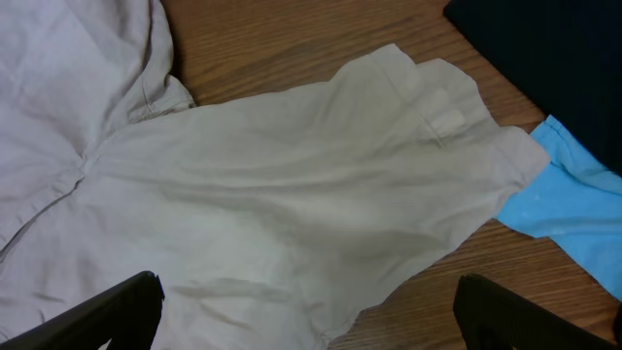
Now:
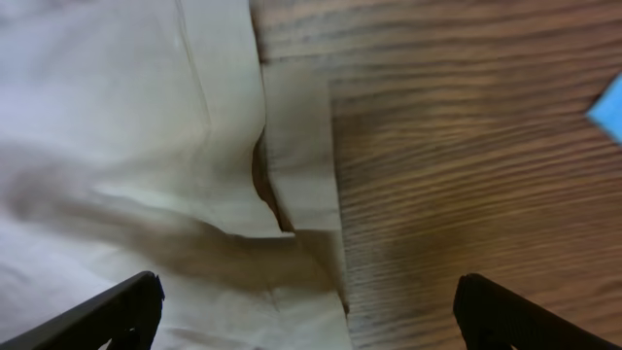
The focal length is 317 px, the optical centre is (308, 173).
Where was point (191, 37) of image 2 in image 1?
[262, 177]
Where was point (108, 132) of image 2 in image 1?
[215, 226]
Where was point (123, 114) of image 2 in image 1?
[224, 216]
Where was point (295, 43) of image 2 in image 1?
[314, 178]
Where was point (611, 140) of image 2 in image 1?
[501, 224]
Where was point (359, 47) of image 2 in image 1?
[346, 179]
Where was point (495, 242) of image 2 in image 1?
[443, 293]
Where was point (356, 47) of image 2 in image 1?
[344, 179]
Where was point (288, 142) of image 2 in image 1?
[310, 230]
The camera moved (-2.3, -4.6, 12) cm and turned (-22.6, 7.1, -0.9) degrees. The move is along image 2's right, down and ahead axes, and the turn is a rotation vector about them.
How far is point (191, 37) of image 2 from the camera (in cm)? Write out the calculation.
Same point in image 1: (262, 177)
Lens distortion: small
With the camera's turn undone = (262, 177) rotated by (22.6, -7.1, 0.9) degrees = (216, 43)
Disparity in x = 216 − 191 = 25 px
Pixels from centre = 216 − 308 = -92 px
Depth = (focal length × move right − pixels from centre × move ahead) / disparity = (317 × (-2.3) − (-92) × 12) / 25 = (-729.1 − (-1104)) / 25 = 374.9 / 25 = 15.0 cm
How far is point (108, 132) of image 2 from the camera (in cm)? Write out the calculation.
Same point in image 1: (215, 226)
Lens distortion: small
With the camera's turn undone = (215, 226) rotated by (22.6, -7.1, 0.9) degrees = (169, 97)
Disparity in x = 169 − 108 = 61 px
Pixels from centre = 169 − 308 = -139 px
Depth = (focal length × move right − pixels from centre × move ahead) / disparity = (317 × (-2.3) − (-139) × 12) / 61 = (-729.1 − (-1668)) / 61 = 938.9 / 61 = 15.4 cm
